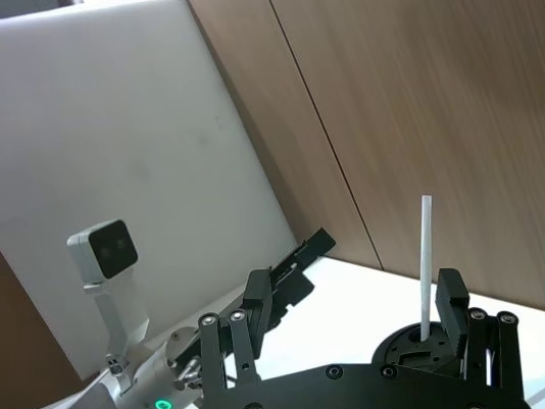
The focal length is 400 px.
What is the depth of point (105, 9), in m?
0.670
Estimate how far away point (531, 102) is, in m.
0.299
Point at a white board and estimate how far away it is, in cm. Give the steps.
Location: (120, 126)
Opposite edges: (43, 13), (180, 318)
Apparent span = √((180 - 43)² + (318 - 13)²) = 334 px
Real span ≈ 56.4 cm
Distance from the camera = focal length · real span / apparent span = 400 · 56.4 / 334 = 67.5 cm
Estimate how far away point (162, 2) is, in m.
0.708
